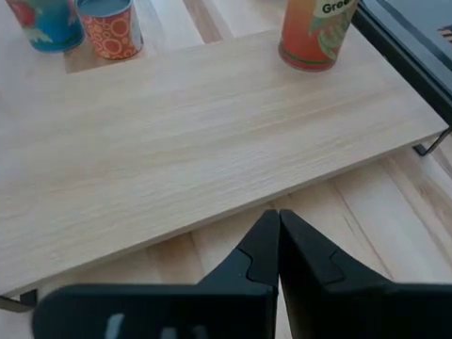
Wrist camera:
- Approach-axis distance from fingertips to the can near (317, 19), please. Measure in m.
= 0.216
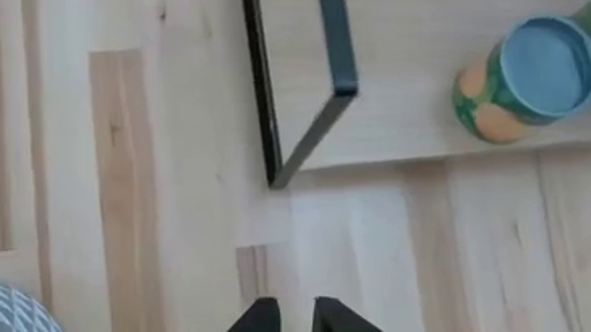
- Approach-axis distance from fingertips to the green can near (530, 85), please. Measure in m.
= 0.221
